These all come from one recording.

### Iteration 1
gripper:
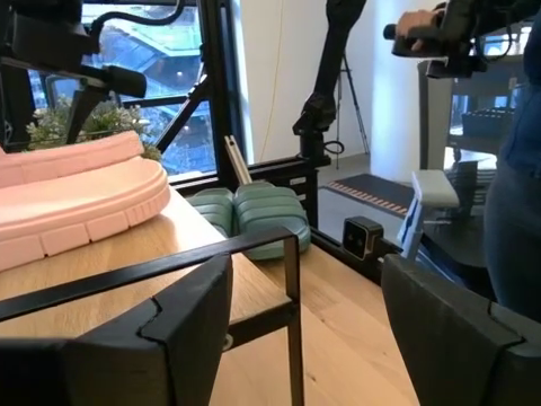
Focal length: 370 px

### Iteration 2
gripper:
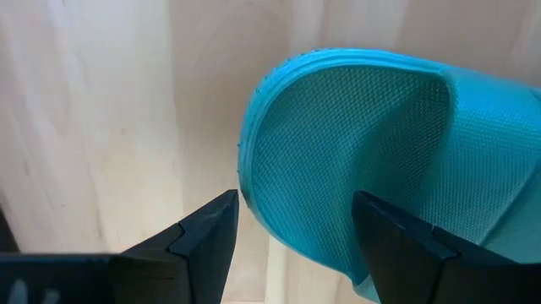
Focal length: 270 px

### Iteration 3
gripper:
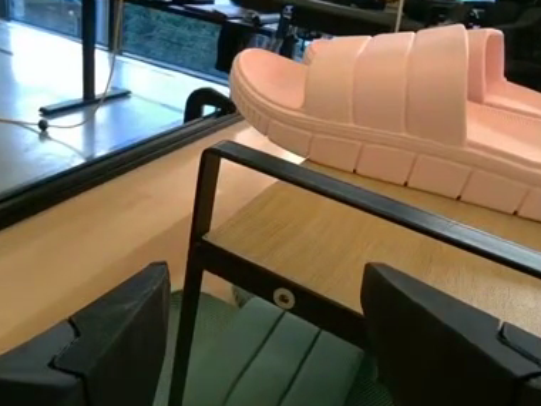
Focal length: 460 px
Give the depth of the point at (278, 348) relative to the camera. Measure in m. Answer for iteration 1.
approx. 0.34 metres

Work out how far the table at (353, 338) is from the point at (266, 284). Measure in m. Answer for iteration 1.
approx. 0.22 metres

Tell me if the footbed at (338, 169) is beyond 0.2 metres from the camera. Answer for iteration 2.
no

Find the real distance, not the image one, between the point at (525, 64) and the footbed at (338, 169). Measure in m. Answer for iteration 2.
approx. 0.09 metres

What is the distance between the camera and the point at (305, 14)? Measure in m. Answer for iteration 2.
approx. 0.11 metres

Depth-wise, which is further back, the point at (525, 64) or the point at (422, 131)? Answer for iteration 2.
the point at (525, 64)

